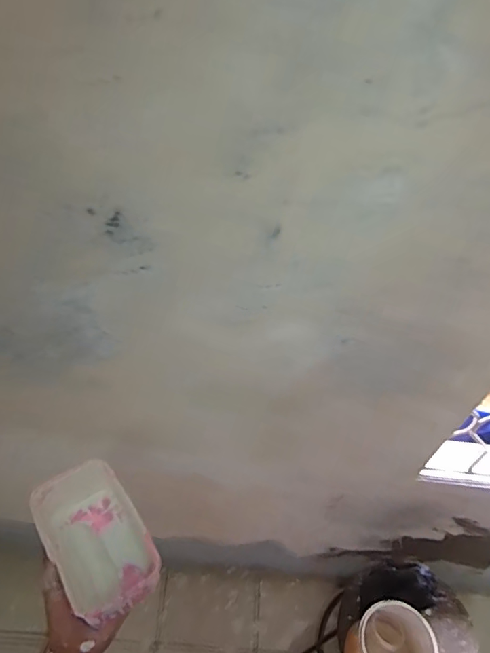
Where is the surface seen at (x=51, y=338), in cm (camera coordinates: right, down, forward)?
(-29.9, 1.8, 75.8)

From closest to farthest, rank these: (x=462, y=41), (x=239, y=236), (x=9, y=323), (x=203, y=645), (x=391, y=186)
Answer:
(x=462, y=41), (x=391, y=186), (x=239, y=236), (x=9, y=323), (x=203, y=645)

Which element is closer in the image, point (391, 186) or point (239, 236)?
point (391, 186)

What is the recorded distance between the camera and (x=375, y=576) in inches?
48.80

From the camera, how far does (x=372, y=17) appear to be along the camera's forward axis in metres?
0.408

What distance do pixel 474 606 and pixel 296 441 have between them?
4.355 feet

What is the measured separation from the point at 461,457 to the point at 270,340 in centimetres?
60.5

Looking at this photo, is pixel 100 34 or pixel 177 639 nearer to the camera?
pixel 100 34

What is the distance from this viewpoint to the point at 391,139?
49.1 centimetres

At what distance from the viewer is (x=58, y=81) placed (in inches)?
18.47

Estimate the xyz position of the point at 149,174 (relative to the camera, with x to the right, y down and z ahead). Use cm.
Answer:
(-10.3, -16.5, 53.1)

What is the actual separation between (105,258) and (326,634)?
129.5 cm

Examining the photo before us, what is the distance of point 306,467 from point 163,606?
81.5cm

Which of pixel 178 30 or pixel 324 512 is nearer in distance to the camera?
pixel 178 30

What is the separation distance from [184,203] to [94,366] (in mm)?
376

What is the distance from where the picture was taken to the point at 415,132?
1.583ft

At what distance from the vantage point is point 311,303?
670 mm

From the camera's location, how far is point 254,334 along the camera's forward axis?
2.360 feet

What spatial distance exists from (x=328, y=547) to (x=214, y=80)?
4.333ft

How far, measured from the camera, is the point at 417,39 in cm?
41.9

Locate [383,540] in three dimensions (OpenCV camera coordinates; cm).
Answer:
(37.7, 58.4, 133.7)

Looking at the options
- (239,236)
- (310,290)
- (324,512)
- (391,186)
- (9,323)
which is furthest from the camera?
(324,512)

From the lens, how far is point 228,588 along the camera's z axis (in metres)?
1.570
